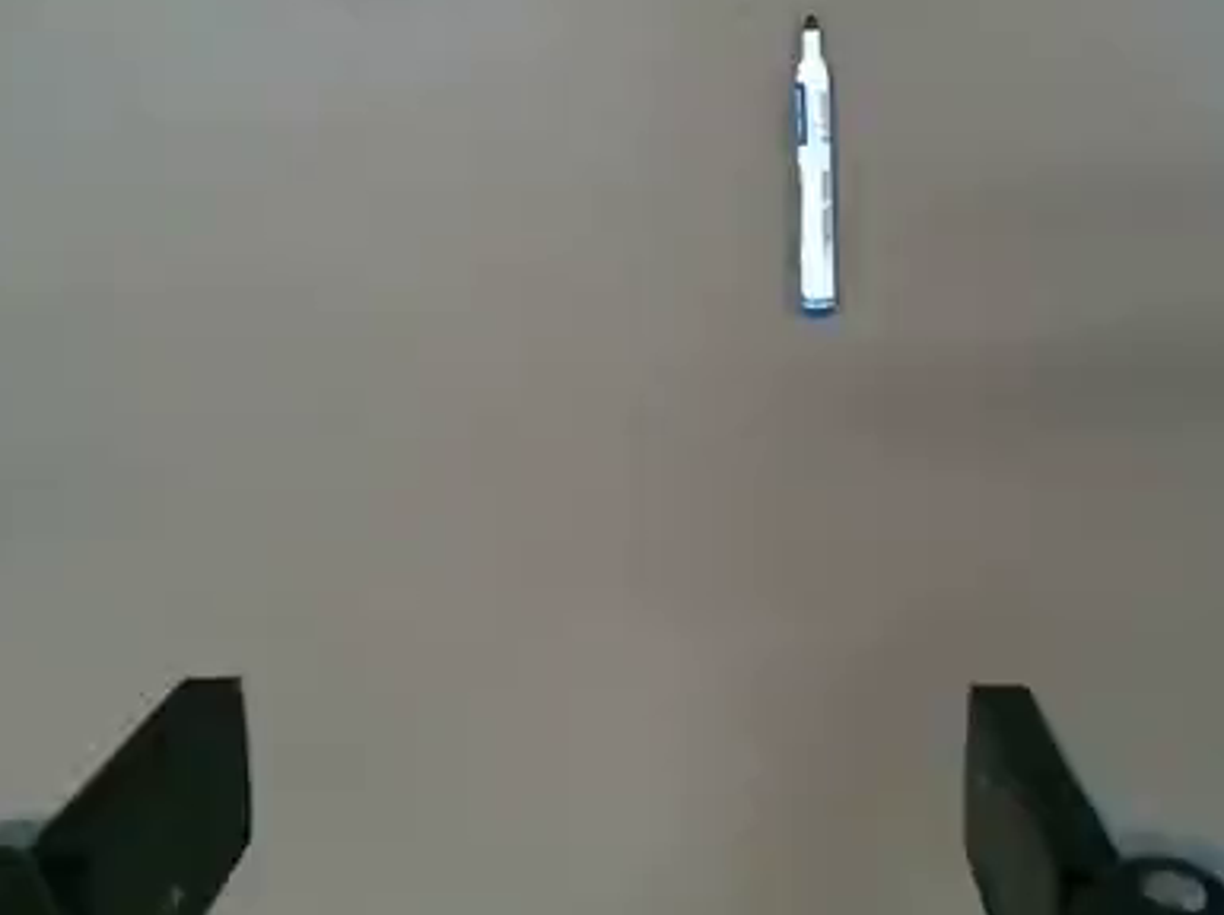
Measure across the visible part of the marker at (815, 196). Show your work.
Real span: about 13.7 cm
Endpoints: (812, 17), (818, 315)
Apparent span = sqrt((818 - 812)^2 + (315 - 17)^2) = 298 px
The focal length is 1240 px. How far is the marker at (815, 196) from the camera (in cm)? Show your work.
Distance = focal length * real span / apparent span = 1240 * 13.7 / 298 = 57.0 cm
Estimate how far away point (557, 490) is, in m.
0.604
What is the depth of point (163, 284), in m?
0.598
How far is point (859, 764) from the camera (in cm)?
61.9
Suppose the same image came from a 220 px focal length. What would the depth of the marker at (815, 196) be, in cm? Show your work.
Distance = focal length * real span / apparent span = 220 * 13.7 / 298 = 10.1 cm
